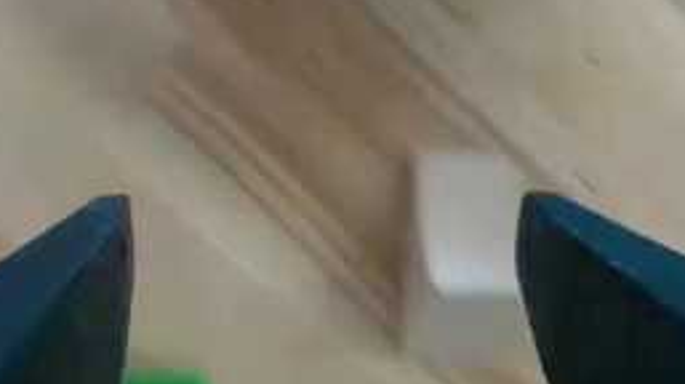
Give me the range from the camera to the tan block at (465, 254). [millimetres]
approx. 230 millimetres
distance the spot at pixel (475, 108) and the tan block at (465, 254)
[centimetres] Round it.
approx. 4 centimetres
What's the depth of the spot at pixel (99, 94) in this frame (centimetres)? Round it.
approx. 22 centimetres
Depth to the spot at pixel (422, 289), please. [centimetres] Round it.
approx. 23 centimetres
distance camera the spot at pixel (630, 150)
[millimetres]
approx. 256 millimetres
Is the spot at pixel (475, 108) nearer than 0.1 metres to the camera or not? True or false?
false
